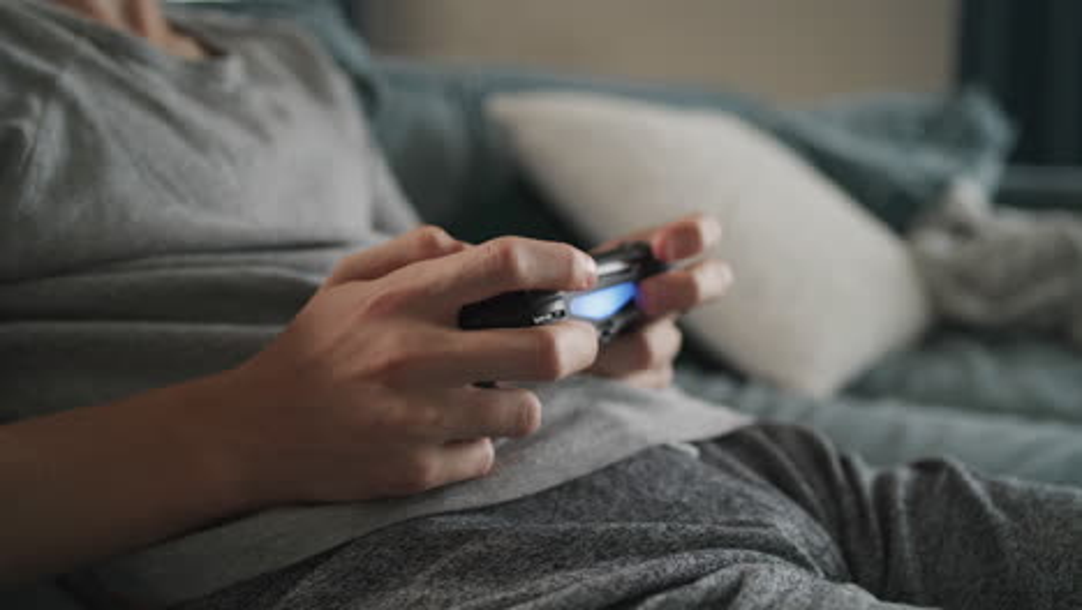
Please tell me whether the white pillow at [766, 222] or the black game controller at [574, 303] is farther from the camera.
the white pillow
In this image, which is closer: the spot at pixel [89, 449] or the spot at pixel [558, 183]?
the spot at pixel [89, 449]
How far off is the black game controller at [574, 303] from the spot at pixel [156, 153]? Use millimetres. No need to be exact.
262 mm
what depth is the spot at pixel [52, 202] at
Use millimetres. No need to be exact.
726 mm
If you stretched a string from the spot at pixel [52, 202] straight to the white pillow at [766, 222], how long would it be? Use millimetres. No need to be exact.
742 mm
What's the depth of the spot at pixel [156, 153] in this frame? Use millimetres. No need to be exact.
775 mm
